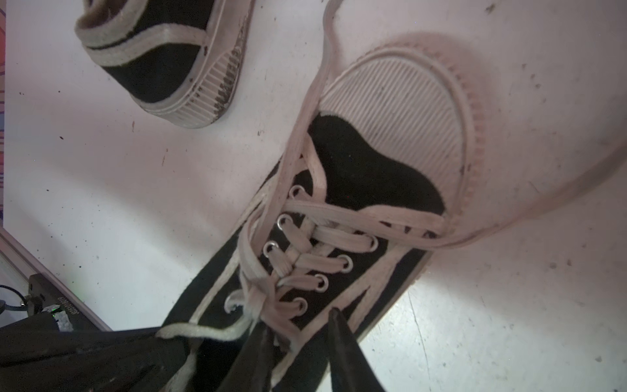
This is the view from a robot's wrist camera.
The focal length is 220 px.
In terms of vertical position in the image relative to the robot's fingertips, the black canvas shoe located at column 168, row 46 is further up.
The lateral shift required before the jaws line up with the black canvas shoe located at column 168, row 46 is 8.0 cm to the left.
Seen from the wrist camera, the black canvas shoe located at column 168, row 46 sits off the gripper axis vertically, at 10.3 cm up.
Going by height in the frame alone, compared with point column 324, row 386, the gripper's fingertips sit higher.
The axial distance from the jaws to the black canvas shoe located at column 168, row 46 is 8.7 cm.
